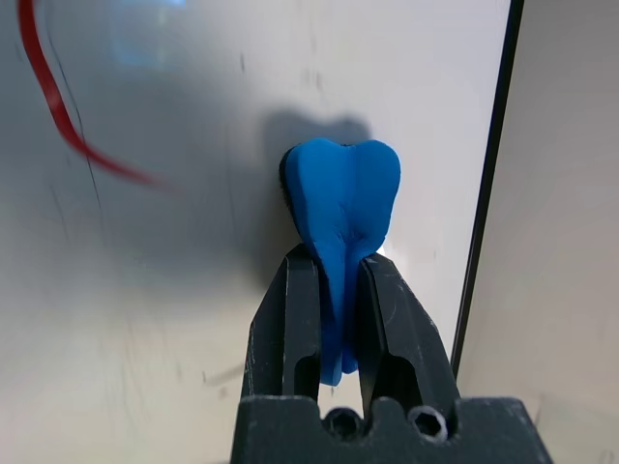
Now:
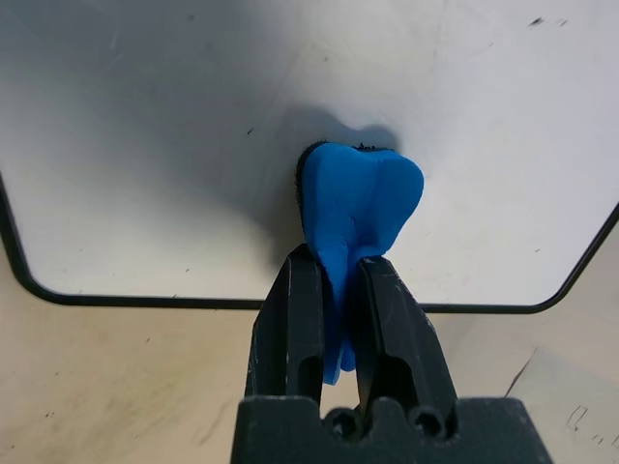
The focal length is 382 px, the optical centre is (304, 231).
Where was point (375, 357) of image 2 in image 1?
on the gripper
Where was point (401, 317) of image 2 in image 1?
on the gripper
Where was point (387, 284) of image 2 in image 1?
on the gripper
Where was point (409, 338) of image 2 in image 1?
on the gripper
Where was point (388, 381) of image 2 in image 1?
on the gripper
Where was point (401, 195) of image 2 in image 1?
moved
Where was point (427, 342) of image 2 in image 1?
on the gripper
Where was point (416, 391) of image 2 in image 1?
on the gripper
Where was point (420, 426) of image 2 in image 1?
on the gripper
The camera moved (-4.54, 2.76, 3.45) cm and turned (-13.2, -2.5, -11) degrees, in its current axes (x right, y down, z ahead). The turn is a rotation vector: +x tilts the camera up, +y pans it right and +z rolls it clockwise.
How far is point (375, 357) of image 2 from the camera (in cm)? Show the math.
Same point in image 1: it moves with the camera, so can't triangulate
Estimated depth ≈ 8.1 cm
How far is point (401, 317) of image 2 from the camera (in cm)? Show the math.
Same point in image 1: it moves with the camera, so can't triangulate
Estimated depth ≈ 8.9 cm
